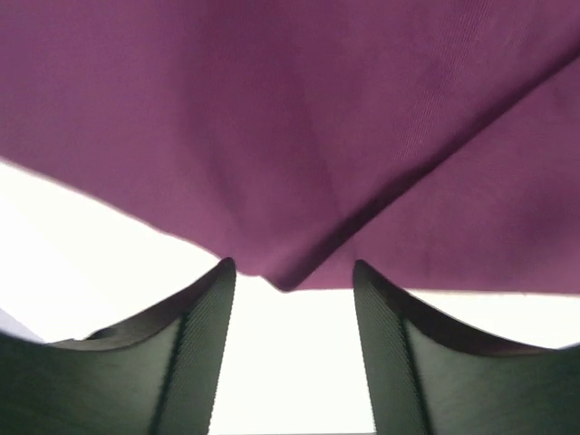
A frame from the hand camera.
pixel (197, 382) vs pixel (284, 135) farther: pixel (284, 135)
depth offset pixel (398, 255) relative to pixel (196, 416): 7.4 centimetres
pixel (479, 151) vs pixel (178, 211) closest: pixel (479, 151)
